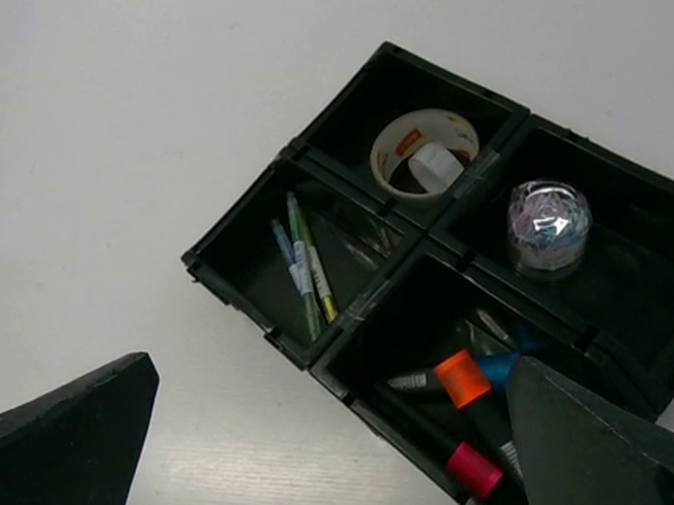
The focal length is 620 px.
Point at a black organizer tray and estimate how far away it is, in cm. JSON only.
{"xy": [426, 286], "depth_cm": 43.0}
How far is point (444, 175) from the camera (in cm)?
47.0
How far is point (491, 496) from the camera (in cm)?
39.2
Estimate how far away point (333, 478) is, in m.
0.444
